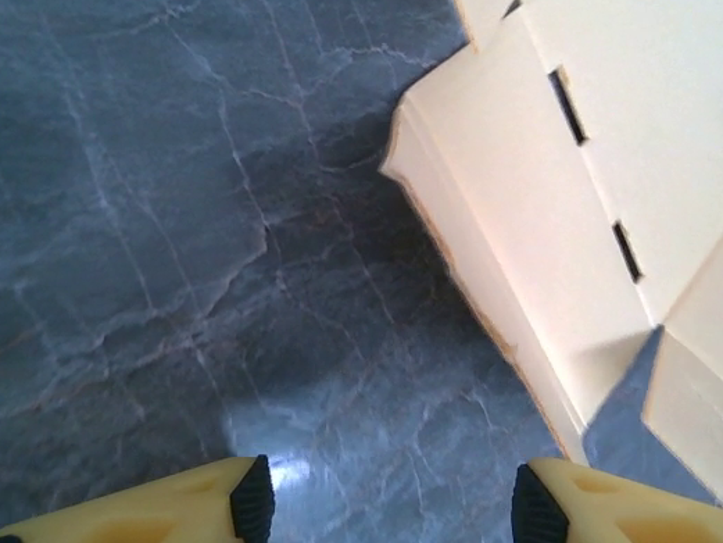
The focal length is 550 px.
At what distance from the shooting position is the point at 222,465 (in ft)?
0.28

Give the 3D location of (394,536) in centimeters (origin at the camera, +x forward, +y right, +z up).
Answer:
(12.6, 0.8, -6.2)

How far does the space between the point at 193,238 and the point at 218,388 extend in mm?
26

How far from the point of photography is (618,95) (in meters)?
0.14

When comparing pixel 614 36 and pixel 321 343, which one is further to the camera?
pixel 614 36

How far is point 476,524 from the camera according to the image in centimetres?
14.3

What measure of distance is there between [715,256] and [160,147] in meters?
0.17

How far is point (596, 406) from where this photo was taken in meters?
0.15

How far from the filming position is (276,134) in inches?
3.75

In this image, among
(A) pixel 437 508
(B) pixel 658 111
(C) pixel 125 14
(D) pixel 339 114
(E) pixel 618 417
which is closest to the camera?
(C) pixel 125 14

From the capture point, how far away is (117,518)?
71 millimetres

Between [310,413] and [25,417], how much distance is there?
1.88 inches

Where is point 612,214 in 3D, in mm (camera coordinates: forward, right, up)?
(146, 69, 16)

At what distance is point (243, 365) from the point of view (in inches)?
3.85

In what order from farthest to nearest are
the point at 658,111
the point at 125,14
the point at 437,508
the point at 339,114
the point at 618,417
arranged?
the point at 618,417, the point at 658,111, the point at 437,508, the point at 339,114, the point at 125,14

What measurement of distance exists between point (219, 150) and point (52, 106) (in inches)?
0.94

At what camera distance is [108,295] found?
0.273ft

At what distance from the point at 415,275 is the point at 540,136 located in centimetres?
4.8

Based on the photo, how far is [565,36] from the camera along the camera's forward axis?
0.435ft

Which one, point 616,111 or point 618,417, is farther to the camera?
point 618,417

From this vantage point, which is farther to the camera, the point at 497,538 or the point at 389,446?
the point at 497,538

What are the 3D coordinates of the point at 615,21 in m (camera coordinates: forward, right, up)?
(0.142, 0.068, 0.067)

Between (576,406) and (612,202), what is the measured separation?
0.06 meters
